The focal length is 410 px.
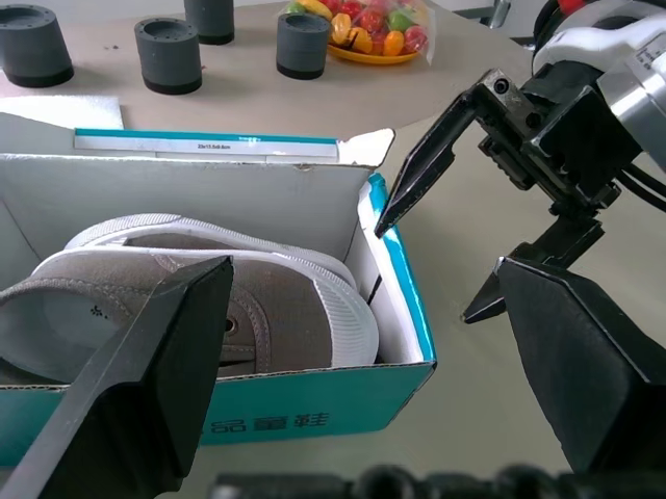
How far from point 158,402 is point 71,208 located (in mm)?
184

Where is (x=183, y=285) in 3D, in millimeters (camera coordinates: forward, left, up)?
(78, 28, -6)

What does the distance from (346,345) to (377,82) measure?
15.00 inches

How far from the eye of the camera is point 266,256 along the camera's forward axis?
0.588ft

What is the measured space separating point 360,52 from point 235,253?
1.359 ft

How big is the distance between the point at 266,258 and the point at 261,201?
5.4 cm

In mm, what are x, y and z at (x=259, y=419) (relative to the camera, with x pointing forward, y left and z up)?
(174, 31, -72)

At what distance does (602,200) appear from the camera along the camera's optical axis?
6.80 inches

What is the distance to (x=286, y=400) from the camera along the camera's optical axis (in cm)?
16.3

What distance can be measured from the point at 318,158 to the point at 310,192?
8.3 cm

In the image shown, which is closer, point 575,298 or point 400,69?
point 575,298

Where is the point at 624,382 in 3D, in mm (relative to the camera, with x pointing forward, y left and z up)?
(61, -45, -20)

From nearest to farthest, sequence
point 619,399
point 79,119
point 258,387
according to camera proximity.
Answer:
point 619,399, point 258,387, point 79,119

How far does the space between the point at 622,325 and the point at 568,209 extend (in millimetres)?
139

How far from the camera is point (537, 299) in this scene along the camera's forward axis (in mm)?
85

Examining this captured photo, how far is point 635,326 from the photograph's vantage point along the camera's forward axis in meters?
0.067

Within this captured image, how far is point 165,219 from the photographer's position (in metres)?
0.192

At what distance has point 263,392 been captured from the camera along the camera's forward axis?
6.08 inches

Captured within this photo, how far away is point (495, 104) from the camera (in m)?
0.165

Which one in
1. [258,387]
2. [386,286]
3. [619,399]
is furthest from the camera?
[386,286]

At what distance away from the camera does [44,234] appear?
213 mm

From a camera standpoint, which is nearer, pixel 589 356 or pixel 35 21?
pixel 589 356

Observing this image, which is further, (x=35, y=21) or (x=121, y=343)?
(x=35, y=21)
